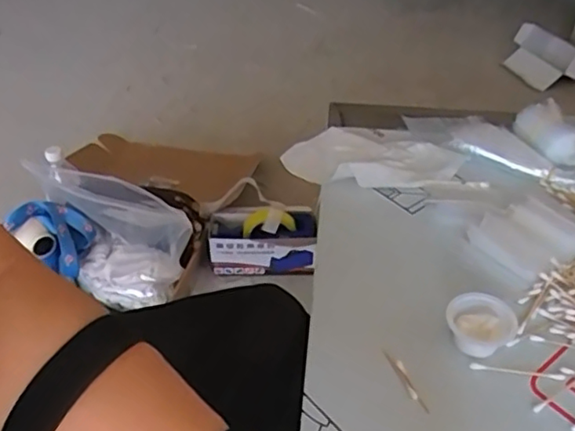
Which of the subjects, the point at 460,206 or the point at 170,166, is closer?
the point at 460,206

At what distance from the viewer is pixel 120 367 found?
25.7 cm

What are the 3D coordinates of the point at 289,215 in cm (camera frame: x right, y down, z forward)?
(0.4, 0.1, 113.0)

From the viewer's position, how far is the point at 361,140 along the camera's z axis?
69.1 cm

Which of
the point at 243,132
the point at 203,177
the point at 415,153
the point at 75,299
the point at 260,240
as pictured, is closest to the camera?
the point at 75,299

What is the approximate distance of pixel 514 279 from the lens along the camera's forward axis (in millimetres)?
527

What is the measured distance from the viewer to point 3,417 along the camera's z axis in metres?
0.251

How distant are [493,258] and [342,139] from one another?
0.754 ft

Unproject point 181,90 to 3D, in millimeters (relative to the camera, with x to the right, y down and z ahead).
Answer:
(-306, -362, 1700)

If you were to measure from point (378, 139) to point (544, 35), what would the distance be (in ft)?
4.541

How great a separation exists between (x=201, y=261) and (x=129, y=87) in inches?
31.92

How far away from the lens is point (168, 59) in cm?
172.7

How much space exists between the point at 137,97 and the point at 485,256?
1.366m

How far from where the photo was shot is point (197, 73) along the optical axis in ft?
5.644

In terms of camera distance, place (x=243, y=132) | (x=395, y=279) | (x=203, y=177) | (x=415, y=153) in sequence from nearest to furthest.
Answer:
(x=395, y=279) < (x=415, y=153) < (x=203, y=177) < (x=243, y=132)

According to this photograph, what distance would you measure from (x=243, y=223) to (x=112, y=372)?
2.882 ft

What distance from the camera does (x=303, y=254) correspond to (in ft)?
3.671

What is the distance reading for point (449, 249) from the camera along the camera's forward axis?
558 mm

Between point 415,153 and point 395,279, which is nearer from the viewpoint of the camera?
point 395,279

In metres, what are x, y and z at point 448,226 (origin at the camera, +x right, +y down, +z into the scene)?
(0.160, 0.011, 0.586)

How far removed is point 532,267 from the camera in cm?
53.0

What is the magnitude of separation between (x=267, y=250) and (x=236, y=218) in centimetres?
9.0

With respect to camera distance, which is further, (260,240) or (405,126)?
(260,240)
